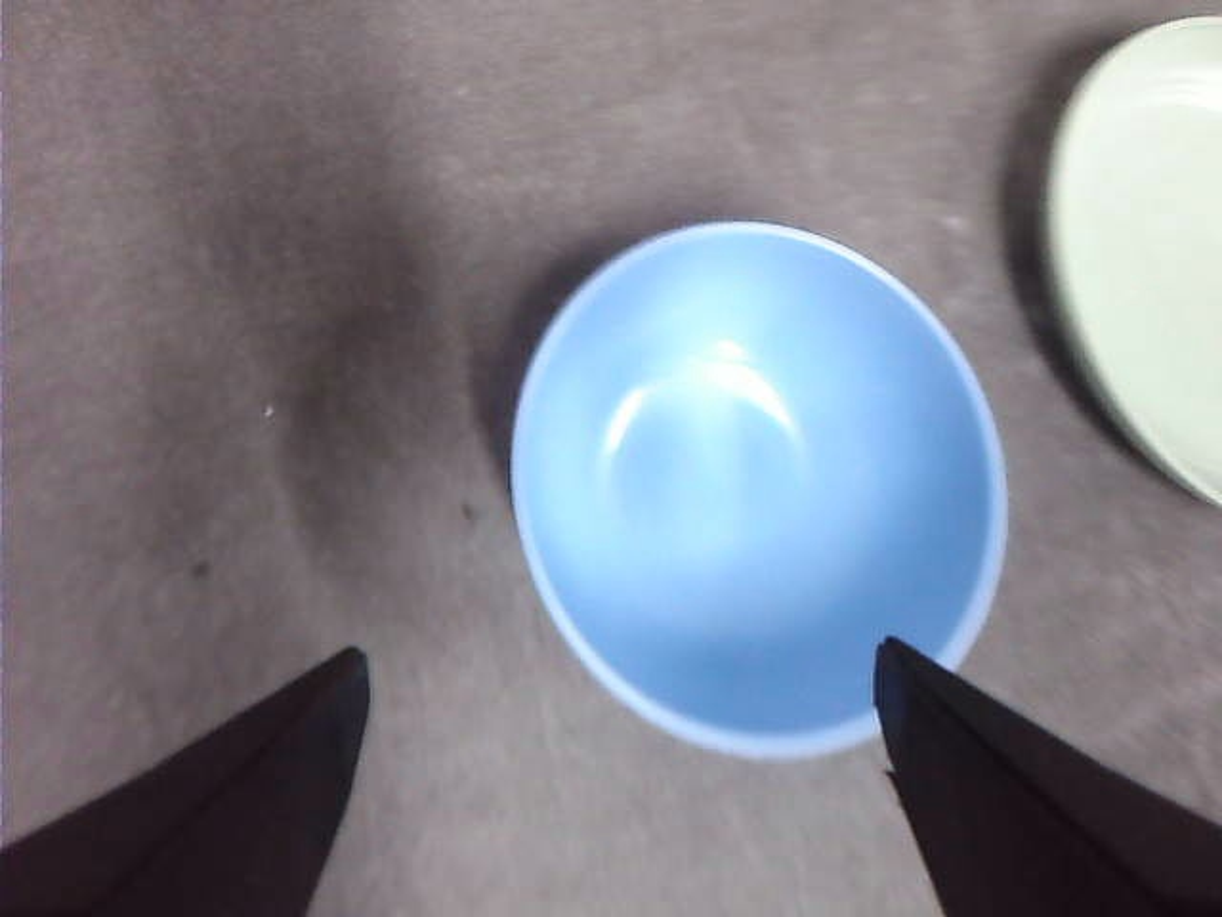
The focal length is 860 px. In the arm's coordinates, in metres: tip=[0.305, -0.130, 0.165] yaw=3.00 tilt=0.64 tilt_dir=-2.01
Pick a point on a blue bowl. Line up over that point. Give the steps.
Blue bowl: pixel (760, 478)
Where the gripper would land: (527, 673)
Offset right in the image: about 0.072 m
Offset up in the image: about 0.060 m
Image right, in the arm's axes = (cos(yaw), sin(yaw)) = (cos(3.00), sin(3.00)) = (-0.990, 0.141)
Image up, in the arm's axes = (-sin(yaw), cos(yaw)) = (-0.141, -0.990)
Move = offset right * image right + offset up * image up = 0.072 * (-0.990, 0.141) + 0.060 * (-0.141, -0.990) = (-0.080, -0.049) m
Goal = tip + move = (0.305, -0.130) + (-0.080, -0.049) = (0.225, -0.179) m
Distance to move = sqrt((-0.080)^2 + (-0.049)^2) = 0.094 m
Lined up to begin with (within 0.02 m)? 0.094 >= 0.02, so no
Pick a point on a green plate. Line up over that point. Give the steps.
Green plate: pixel (1135, 182)
Where the gripper would land: (527, 673)
Offset right in the image: about 0.228 m
Offset up in the image: about 0.184 m
Image right, in the arm's axes = (cos(yaw), sin(yaw)) = (cos(3.00), sin(3.00)) = (-0.990, 0.141)
Image up, in the arm's axes = (-sin(yaw), cos(yaw)) = (-0.141, -0.990)
Move = offset right * image right + offset up * image up = 0.228 * (-0.990, 0.141) + 0.184 * (-0.141, -0.990) = (-0.252, -0.150) m
Goal = tip + move = (0.305, -0.130) + (-0.252, -0.150) = (0.053, -0.280) m
Distance to move = sqrt((-0.252)^2 + (-0.150)^2) = 0.293 m
Lined up to begin with (within 0.02 m)? 0.293 >= 0.02, so no
